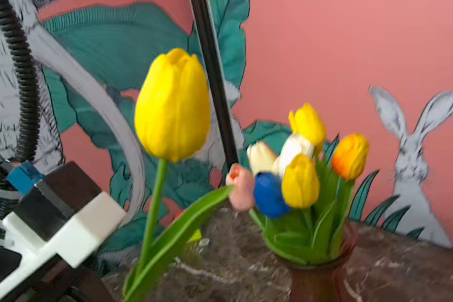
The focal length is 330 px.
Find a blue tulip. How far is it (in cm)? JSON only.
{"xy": [268, 191], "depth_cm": 30.1}
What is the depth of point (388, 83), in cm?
64.7
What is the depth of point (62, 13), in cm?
67.0
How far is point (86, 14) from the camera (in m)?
0.703
